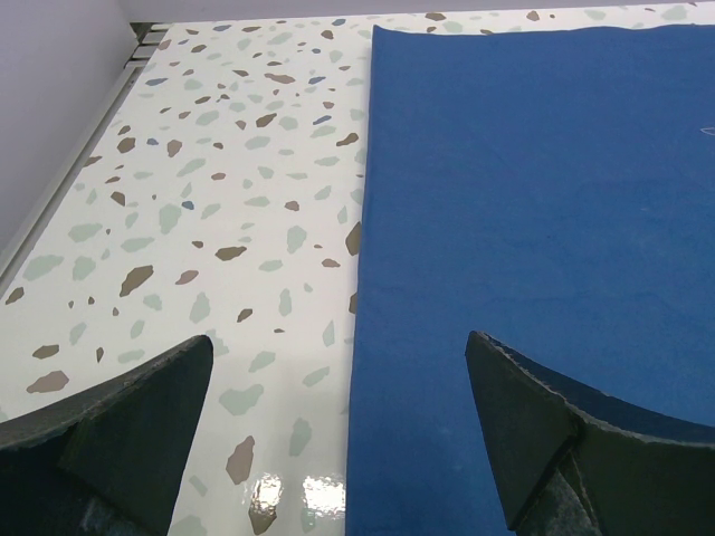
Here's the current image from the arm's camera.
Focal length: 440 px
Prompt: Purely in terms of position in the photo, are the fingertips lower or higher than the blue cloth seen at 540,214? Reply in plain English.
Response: In the photo, the fingertips appear lower than the blue cloth seen at 540,214.

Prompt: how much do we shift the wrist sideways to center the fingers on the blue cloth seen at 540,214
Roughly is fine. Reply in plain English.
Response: The lateral move that lines the hand up with the blue cloth seen at 540,214 is 5 in right.

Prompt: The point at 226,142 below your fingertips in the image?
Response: No.

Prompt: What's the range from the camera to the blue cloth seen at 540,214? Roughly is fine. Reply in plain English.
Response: The picture puts the blue cloth seen at 540,214 at a depth of 11 in.

